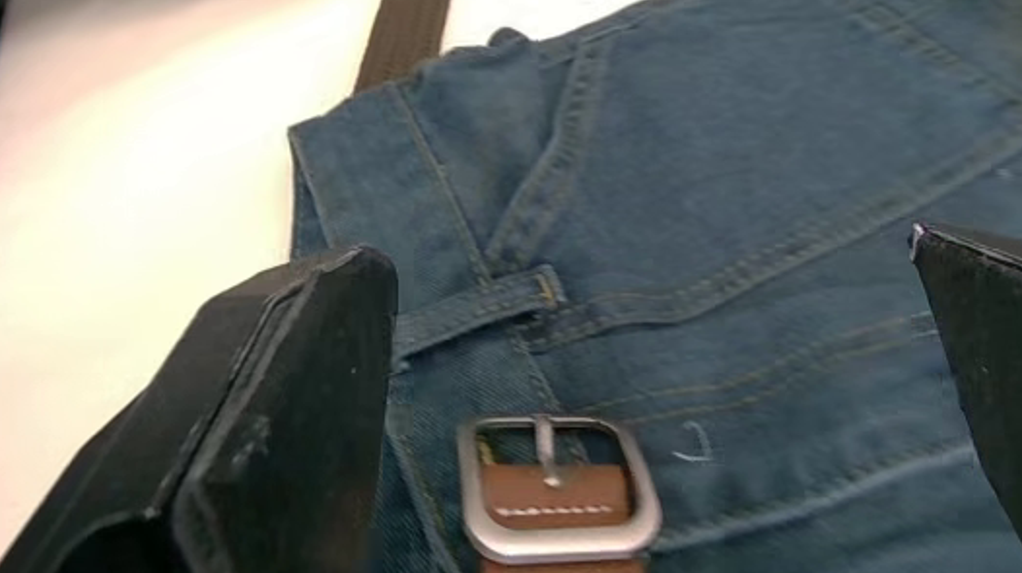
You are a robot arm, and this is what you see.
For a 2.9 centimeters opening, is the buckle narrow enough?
No
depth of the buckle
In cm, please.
15.0 centimeters
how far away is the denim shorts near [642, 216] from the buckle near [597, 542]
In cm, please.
12.7 centimeters
